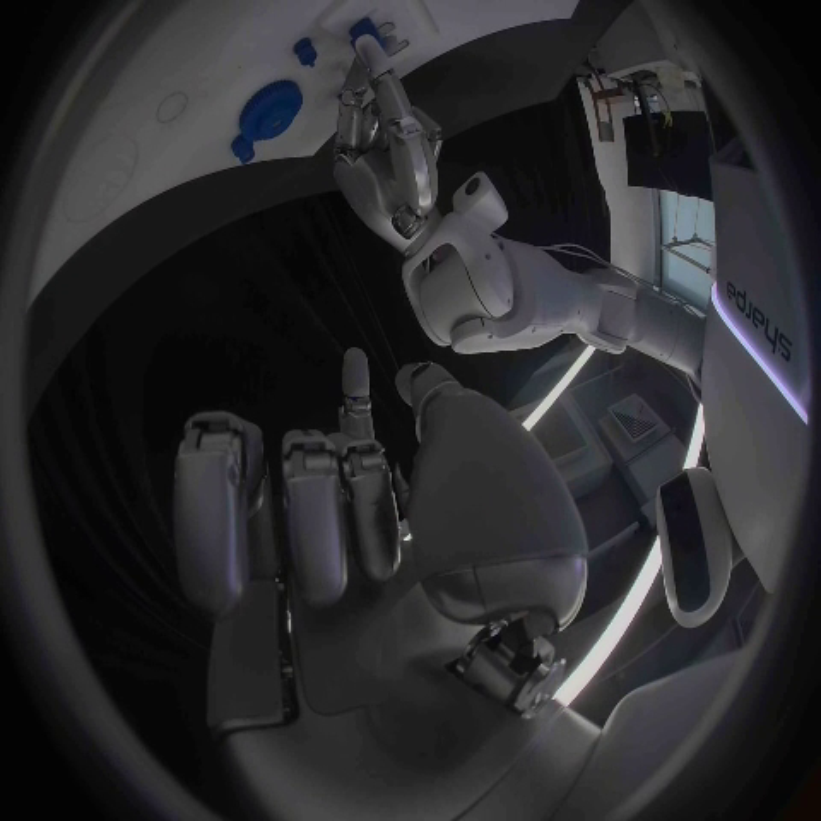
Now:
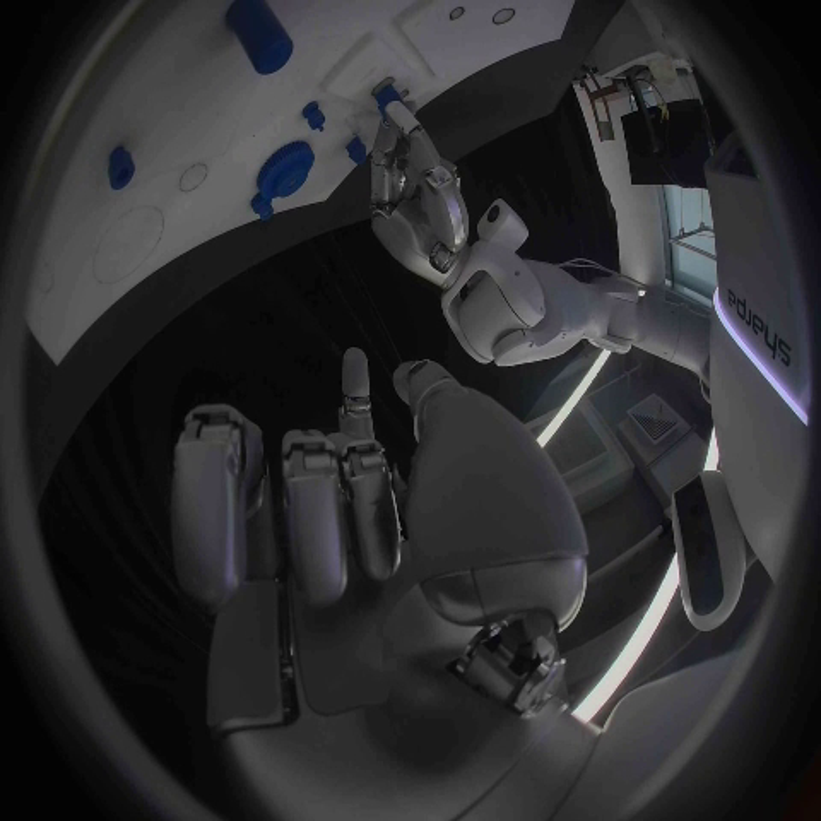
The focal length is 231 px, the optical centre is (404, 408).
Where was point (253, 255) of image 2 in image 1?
[233, 209]
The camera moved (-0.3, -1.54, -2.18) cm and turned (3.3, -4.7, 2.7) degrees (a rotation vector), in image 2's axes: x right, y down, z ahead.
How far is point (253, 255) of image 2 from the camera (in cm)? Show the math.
In image 1: (233, 209)
Lens distortion: too large to triangulate
Estimated depth ≈ 30.1 cm
